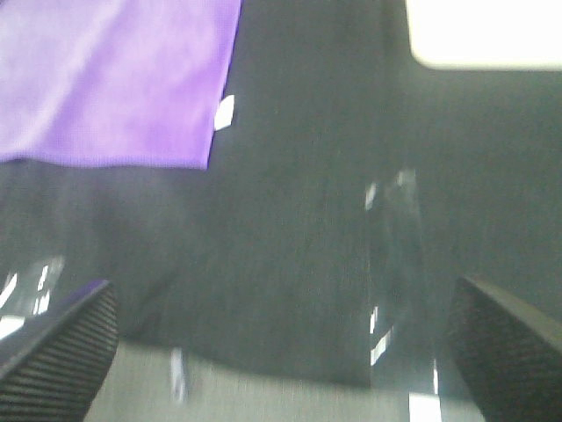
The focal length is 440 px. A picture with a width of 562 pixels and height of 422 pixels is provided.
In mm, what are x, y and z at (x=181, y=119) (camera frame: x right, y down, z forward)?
(-99, -76, 438)

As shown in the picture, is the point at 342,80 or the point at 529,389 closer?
the point at 529,389

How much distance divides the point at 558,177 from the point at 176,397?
0.35 m

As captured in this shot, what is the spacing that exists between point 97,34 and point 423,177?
38.9cm

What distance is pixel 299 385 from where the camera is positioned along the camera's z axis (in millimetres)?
304

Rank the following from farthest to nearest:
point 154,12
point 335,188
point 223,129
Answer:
point 154,12 → point 223,129 → point 335,188

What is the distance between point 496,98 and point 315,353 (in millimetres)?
297

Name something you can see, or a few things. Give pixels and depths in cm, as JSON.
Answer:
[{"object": "towel", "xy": [113, 80], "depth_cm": 47.4}]

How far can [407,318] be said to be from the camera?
0.32 meters

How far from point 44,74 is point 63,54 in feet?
0.11

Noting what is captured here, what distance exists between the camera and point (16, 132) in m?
0.44

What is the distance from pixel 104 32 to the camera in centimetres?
50.1

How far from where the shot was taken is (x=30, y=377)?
81 millimetres

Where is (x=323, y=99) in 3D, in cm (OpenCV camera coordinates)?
(4.2, -9.6, 43.9)

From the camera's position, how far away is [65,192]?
39.8 cm

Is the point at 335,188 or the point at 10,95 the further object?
the point at 10,95

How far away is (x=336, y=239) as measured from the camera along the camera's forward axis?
0.36 meters

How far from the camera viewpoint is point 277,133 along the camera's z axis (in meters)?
0.42
